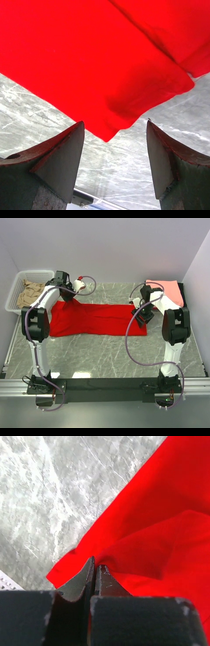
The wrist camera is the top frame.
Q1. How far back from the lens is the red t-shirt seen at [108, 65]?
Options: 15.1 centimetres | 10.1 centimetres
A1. 15.1 centimetres

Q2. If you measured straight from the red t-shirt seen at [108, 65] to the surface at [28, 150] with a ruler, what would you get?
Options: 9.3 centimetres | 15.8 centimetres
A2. 9.3 centimetres

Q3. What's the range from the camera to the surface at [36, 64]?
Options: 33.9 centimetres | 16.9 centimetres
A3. 16.9 centimetres

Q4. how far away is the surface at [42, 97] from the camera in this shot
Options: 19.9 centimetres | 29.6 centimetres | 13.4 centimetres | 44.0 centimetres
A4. 19.9 centimetres

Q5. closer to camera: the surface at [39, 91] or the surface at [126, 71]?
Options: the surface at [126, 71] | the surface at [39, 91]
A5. the surface at [126, 71]

